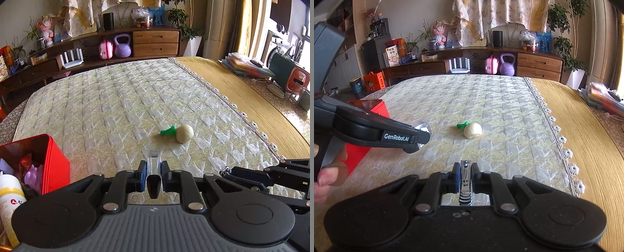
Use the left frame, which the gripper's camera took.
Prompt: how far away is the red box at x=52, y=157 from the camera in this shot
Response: Looks like 14.5 cm.

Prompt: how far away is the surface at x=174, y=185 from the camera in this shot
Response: Looks like 9.5 cm.

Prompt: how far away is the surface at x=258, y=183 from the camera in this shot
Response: Looks like 10.7 cm.

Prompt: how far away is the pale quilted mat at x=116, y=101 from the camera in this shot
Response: Looks like 30.9 cm.

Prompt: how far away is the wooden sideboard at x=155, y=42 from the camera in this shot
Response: Looks like 134.1 cm.

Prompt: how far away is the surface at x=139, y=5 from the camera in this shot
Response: Looks like 114.0 cm.

